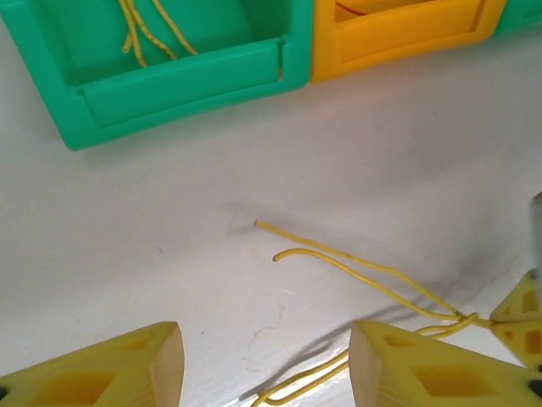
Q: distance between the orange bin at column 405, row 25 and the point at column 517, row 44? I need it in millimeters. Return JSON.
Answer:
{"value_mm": 125}
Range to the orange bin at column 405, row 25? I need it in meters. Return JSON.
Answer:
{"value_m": 0.213}
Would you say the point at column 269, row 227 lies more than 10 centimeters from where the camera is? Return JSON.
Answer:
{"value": true}
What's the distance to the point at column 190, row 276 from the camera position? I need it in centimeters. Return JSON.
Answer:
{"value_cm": 21.3}
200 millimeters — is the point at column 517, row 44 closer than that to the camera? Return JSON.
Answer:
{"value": false}
